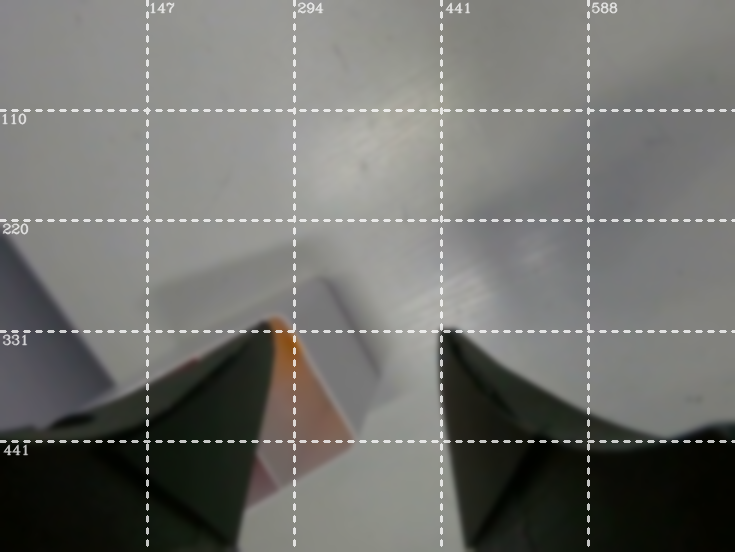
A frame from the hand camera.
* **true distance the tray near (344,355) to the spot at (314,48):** 18.9 cm
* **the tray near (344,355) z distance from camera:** 30.3 cm
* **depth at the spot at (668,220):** 26.1 cm
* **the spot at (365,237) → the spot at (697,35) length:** 20.7 cm
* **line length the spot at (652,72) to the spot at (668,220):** 8.0 cm
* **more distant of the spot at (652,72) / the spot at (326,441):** The spot at (326,441)
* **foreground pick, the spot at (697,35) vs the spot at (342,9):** The spot at (697,35)
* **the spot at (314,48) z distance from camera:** 28.1 cm
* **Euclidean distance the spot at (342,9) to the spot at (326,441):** 26.0 cm
